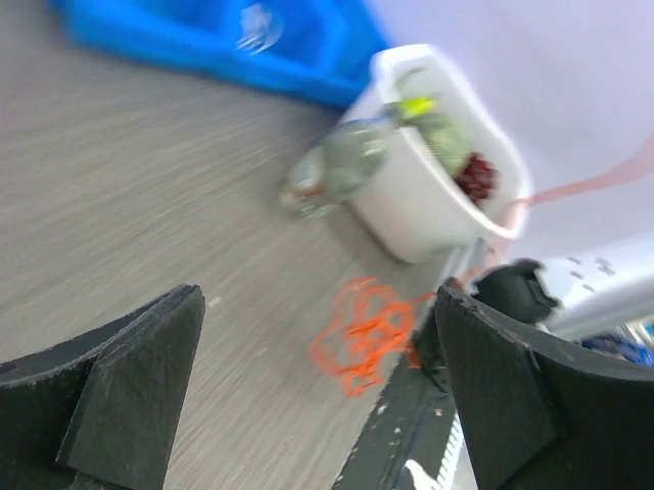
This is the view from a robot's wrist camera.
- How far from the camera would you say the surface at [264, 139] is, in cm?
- The surface at [264, 139] sits about 50.4 centimetres away.
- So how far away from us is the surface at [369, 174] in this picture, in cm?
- Approximately 42.0 centimetres.
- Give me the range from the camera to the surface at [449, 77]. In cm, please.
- It's roughly 68.0 centimetres from the lens.
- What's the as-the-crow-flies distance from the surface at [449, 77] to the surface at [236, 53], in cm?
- 39.0 centimetres or so.
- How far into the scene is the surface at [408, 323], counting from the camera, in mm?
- It's 523 millimetres away.
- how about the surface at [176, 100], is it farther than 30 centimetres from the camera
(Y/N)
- Y.
